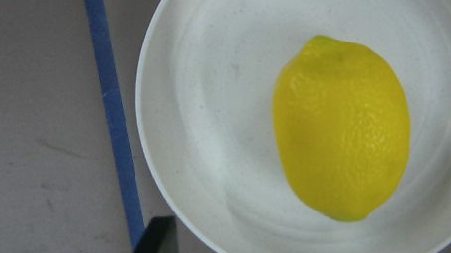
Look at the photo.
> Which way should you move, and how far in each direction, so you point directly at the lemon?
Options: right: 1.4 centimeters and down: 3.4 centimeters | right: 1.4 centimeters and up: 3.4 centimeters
right: 1.4 centimeters and up: 3.4 centimeters
